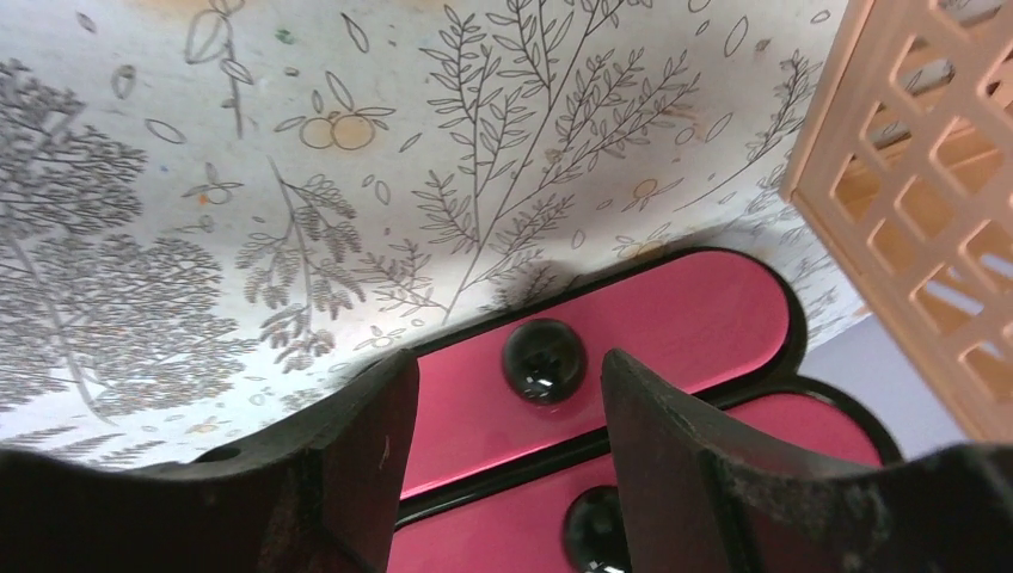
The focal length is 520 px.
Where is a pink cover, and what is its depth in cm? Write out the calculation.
Position in the image: (694, 315)
Endpoints: (559, 304), (604, 425)
Span in pixels = √((604 - 559)² + (425 - 304)²) = 129 px
Actual span ≈ 4.8 cm
Depth = focal length × actual span / span in pixels = 520 × 4.8 / 129 = 19.3 cm
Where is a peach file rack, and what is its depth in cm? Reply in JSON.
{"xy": [898, 178], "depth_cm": 13.8}
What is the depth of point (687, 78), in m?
0.136
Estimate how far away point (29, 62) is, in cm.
8.8
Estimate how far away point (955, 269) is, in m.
0.131
